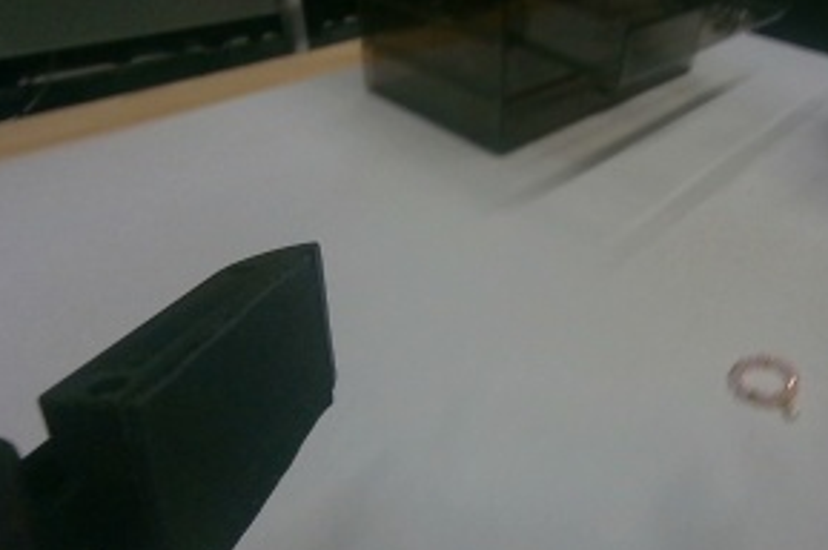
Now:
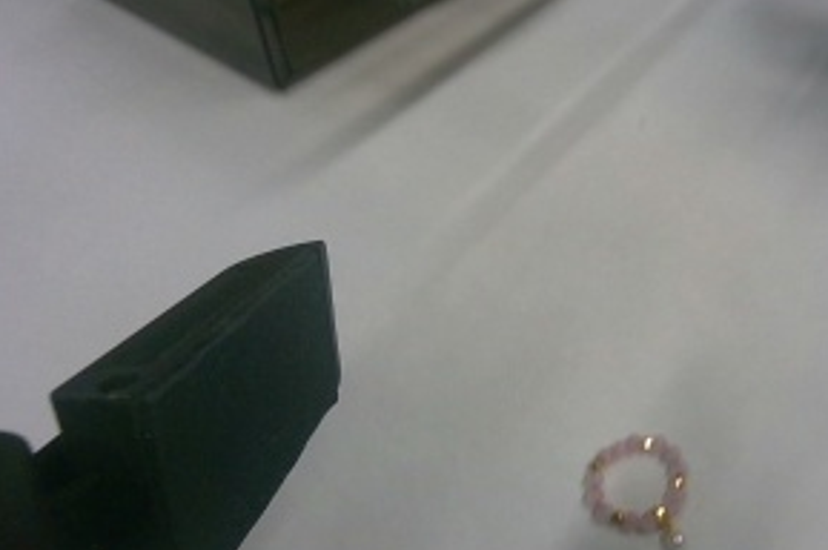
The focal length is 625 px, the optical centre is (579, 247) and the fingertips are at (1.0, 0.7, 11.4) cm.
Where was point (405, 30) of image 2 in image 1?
[578, 127]
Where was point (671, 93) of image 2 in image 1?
[771, 175]
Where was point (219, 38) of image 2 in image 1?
[466, 118]
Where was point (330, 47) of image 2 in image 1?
[534, 131]
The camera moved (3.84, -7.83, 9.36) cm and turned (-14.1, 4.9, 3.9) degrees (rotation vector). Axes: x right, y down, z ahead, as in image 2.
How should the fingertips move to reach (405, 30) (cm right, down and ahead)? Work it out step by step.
Match in image 1: (578, 127)
Lens distortion: small
Without the rotation = (578, 127) rotated by (14.1, -4.9, -3.9) degrees = (507, -43)
Disparity in x = 507 - 405 = 102 px
Pixels from centre = 507 - 579 = -72 px
Depth = (focal length · move right - pixels from centre · move ahead) / disparity = (625 · 3.84 - (-72) · 9.36) / 102 = (2400 - (-673.92)) / 102 = 3073.92 / 102 = 30.1 cm
Right of the camera = (x - centre x) · depth / focal length = (405 - 579) · 30.1 / 625 = -8.4 cm
Down from the camera = (y - centre y) · depth / focal length = (30 - 247) · 30.1 / 625 = -10.5 cm
From the fingertips = (right, down, depth) - fingertips = (-8.4, -10.5, 30.1) - (1.0, 0.7, 11.4) = (-9.4, -11.2, 18.7) cm
Would closing now pinch that exact spot? no
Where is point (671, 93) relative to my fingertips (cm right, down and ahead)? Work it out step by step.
Match in image 1: (771, 175)
Lens distortion: small
Without the rotation = (771, 175) rotated by (14.1, -4.9, -3.9) degrees = (713, 3)
Disparity in y = 3 - 93 = -90 px
Pixels from centre = 3 - 247 = -244 px
Depth = (focal length · move down - pixels from centre · move ahead) / disparity = (625 · (-7.83) - (-244) · 9.36) / (-90) = (-4893.75 - (-2283.84)) / (-90) = -2609.91 / (-90) = 29.0 cm
Right of the camera = (x - centre x) · depth / focal length = (671 - 579) · 29.0 / 625 = 4.3 cm
Down from the camera = (y - centre y) · depth / focal length = (93 - 247) · 29.0 / 625 = -7.1 cm
From the fingertips = (right, down, depth) - fingertips = (4.3, -7.1, 29.0) - (1.0, 0.7, 11.4) = (3.3, -7.8, 17.6) cm
Would closing now pinch that exact spot? no
